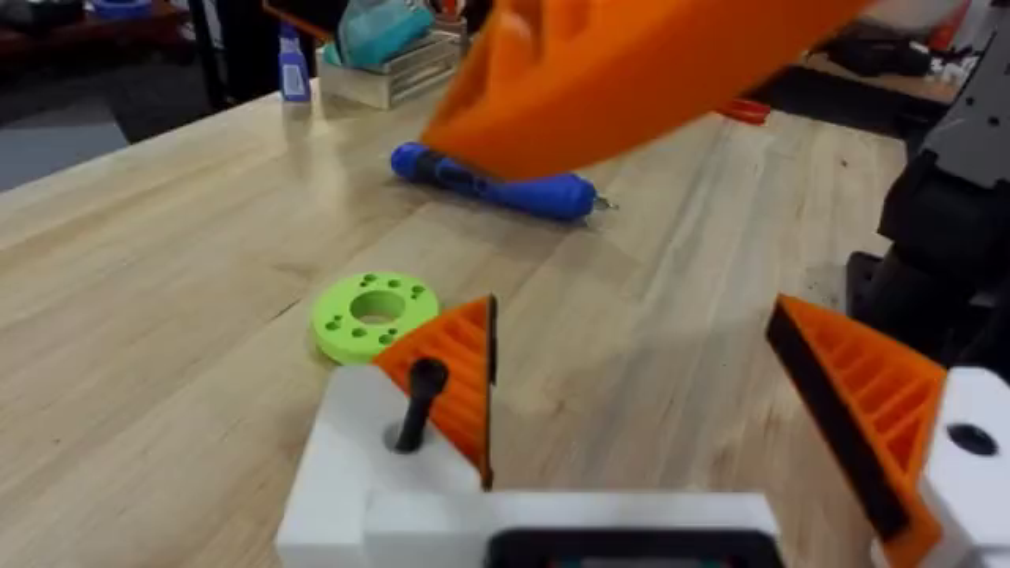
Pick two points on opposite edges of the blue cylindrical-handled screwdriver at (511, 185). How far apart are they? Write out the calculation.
Real size ≈ 23.0 cm
Endpoints: (392, 162), (613, 206)
Size in pixels = √((613 − 392)² + (206 − 162)²) = 225 px
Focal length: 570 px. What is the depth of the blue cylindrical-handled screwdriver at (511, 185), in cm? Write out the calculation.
Distance = focal length × real size / size in pixels = 570 × 23.0 / 225 = 58.3 cm
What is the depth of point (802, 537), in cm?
31.7
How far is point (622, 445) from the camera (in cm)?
35.6
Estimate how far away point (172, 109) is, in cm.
238.6
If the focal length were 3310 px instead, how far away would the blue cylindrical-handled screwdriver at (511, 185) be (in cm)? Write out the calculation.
Distance = focal length × real size / size in pixels = 3310 × 23.0 / 225 = 338.4 cm
